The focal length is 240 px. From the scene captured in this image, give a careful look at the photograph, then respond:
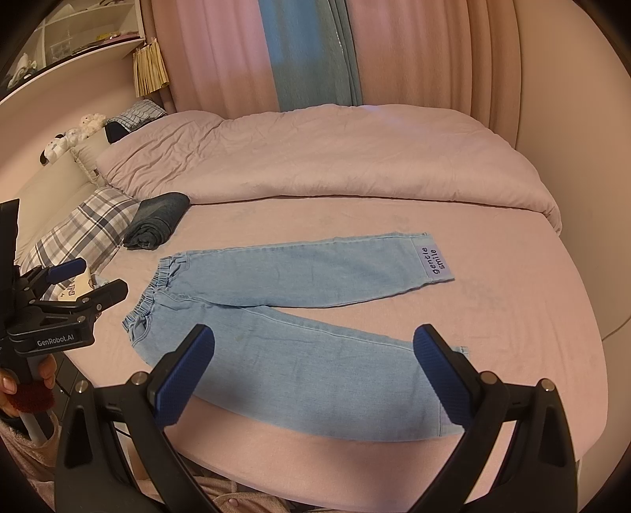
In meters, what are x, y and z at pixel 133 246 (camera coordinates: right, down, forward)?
(-0.596, -0.042, 0.629)

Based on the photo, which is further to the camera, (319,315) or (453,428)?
(319,315)

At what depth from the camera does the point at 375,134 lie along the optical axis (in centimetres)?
75.3

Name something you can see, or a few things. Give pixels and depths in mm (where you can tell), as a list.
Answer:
- pink bed sheet (512,315): 314 mm
- rolled dark denim garment (159,220): 603 mm
- plaid pillow (86,229)

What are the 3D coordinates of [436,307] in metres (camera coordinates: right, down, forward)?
(0.201, 0.081, 0.368)

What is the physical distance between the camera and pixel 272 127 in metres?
0.973

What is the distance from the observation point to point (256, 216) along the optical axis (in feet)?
2.068

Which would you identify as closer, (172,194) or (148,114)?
(172,194)

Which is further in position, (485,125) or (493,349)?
(485,125)

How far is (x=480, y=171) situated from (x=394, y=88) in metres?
0.766

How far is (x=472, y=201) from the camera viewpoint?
521 millimetres

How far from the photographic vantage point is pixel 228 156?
831mm

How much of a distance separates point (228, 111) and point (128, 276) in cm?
113.1

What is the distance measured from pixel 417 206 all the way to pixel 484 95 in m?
0.975

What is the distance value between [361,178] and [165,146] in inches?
36.51

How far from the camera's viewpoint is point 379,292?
409 mm

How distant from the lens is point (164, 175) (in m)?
0.821

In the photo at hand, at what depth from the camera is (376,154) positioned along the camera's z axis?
62.9 centimetres
